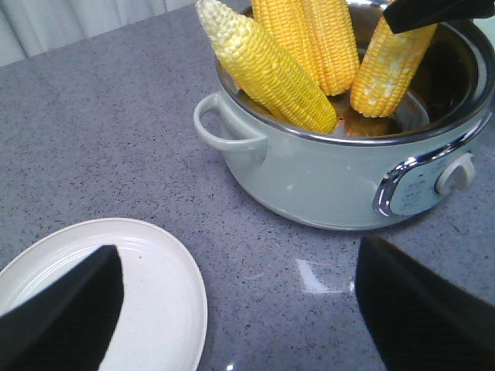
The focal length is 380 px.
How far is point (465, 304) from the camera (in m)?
0.080
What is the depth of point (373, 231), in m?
0.374
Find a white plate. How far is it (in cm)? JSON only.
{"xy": [160, 331], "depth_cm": 31.8}
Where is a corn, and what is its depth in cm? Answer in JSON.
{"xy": [258, 63], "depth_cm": 28.7}
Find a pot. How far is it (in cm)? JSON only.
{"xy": [336, 181], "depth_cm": 29.8}
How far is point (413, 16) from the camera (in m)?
0.276
